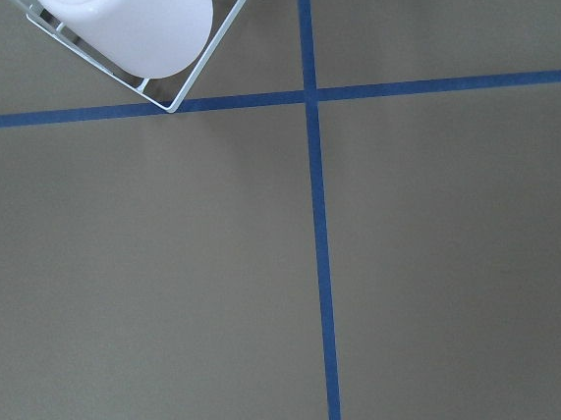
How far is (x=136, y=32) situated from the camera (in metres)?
0.231

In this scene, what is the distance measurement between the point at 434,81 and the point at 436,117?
0.028 meters

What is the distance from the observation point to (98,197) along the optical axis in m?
0.372

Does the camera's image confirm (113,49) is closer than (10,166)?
Yes

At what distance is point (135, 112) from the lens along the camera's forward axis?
0.371 meters

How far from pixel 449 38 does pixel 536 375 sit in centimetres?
28.5

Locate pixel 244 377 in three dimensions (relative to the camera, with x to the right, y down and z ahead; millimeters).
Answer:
(-30, 139, 376)

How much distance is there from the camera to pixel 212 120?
37.1 cm

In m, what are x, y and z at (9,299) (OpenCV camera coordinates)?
(-0.225, 0.075, 0.373)

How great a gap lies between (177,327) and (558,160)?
339 mm

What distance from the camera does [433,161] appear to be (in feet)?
1.225

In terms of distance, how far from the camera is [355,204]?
14.71 inches

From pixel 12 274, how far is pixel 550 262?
1.452 ft

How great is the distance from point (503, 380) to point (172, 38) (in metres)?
0.361

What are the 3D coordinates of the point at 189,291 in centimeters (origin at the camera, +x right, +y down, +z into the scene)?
(-7.5, 6.8, 37.4)

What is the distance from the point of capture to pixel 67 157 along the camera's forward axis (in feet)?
1.218

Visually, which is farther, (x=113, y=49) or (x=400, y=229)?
(x=400, y=229)

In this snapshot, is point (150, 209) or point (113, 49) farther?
point (150, 209)

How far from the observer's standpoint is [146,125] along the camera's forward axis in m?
0.371

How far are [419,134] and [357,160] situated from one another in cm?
5.4

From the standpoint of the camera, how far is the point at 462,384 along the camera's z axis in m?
0.377
